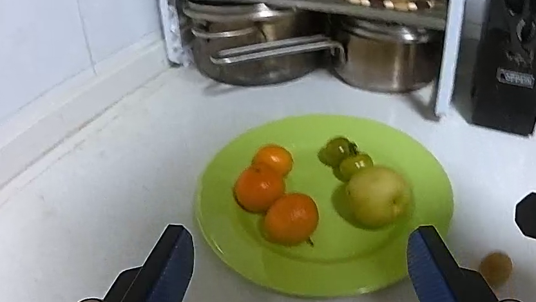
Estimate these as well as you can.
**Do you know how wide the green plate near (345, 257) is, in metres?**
0.216

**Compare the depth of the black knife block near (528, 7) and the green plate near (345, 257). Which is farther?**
black knife block

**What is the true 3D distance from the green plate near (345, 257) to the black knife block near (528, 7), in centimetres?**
29.6

